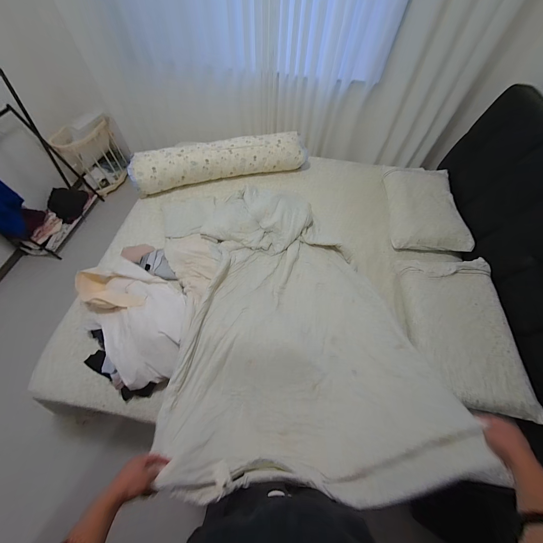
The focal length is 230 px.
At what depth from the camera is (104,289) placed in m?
1.14

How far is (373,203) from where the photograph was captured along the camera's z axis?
1565 millimetres

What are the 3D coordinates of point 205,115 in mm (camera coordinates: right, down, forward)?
(-526, -1246, 1858)

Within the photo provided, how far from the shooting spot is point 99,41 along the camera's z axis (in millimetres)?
1560

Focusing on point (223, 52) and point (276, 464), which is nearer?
point (276, 464)

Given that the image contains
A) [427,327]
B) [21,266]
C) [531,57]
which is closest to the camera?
[427,327]

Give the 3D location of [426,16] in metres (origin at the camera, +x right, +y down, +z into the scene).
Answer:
(0.858, -1.413, 1.287)

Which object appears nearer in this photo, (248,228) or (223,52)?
(248,228)

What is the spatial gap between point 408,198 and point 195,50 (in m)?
1.72

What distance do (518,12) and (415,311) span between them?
1.61 m

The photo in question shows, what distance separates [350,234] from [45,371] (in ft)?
5.48

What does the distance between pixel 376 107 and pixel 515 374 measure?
1790 millimetres

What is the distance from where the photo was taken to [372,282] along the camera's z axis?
3.792ft

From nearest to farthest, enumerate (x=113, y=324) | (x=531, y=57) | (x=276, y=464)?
(x=276, y=464) < (x=113, y=324) < (x=531, y=57)

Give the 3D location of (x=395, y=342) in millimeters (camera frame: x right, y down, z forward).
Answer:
(516, 294, 964)

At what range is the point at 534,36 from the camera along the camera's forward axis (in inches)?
47.41

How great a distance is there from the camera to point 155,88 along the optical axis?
5.820ft

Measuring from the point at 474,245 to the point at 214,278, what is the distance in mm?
1404

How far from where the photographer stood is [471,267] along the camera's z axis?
1.14 meters

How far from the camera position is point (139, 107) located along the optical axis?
1.88 metres

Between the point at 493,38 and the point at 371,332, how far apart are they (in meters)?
1.74

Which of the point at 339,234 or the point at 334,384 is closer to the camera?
the point at 334,384

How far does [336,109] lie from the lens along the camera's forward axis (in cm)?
167.4
